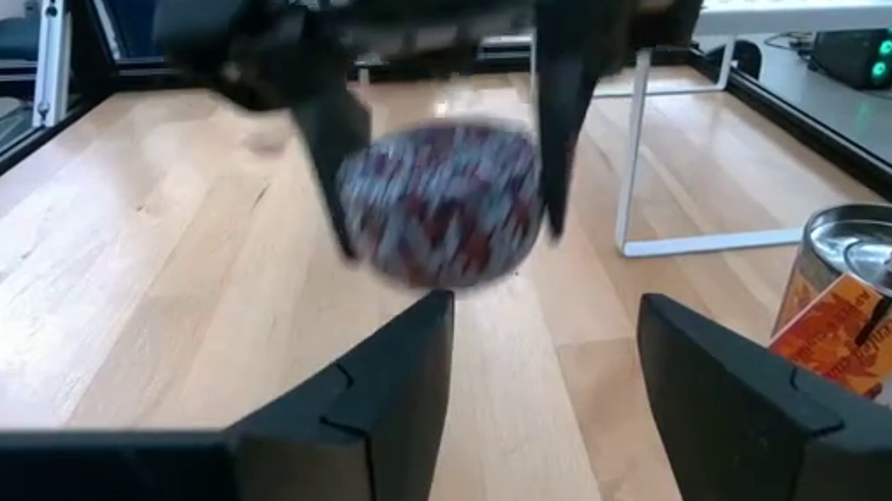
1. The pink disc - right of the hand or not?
no
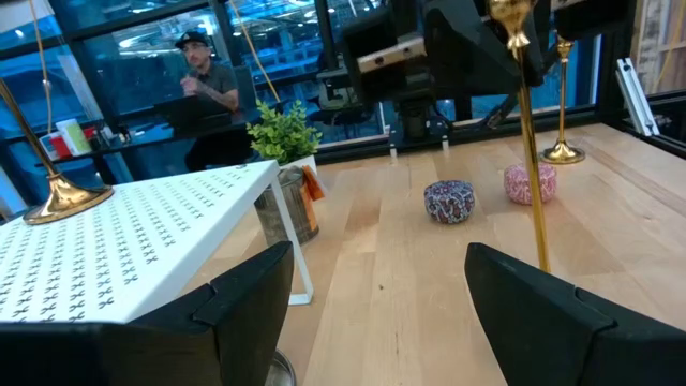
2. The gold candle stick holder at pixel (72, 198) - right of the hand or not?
no
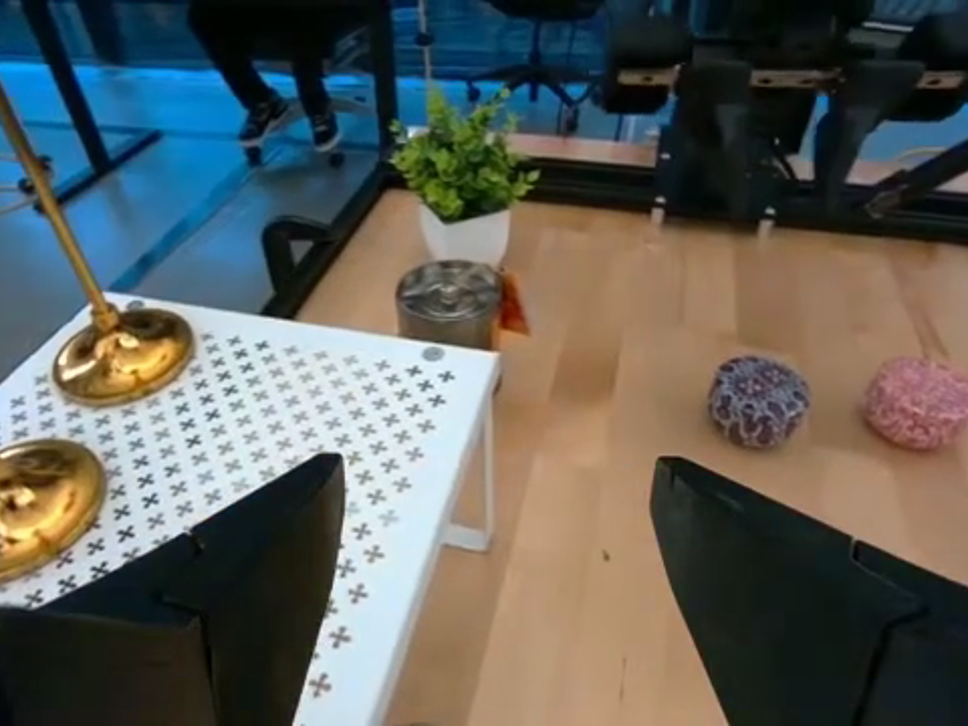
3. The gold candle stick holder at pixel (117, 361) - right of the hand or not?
no
